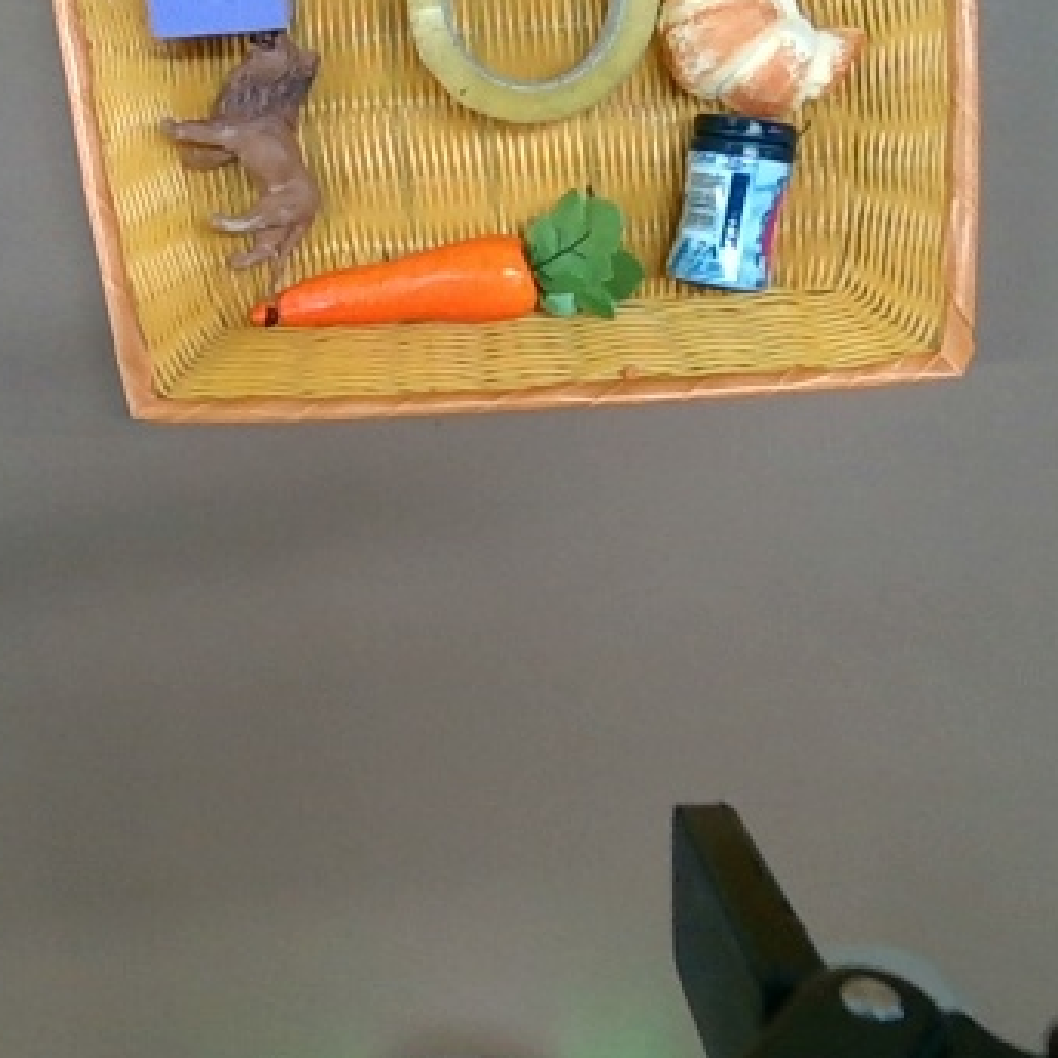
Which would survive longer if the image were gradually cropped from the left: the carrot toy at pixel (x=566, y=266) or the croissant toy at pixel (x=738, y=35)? the croissant toy
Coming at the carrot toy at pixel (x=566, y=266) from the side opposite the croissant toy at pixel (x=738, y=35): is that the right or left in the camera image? left
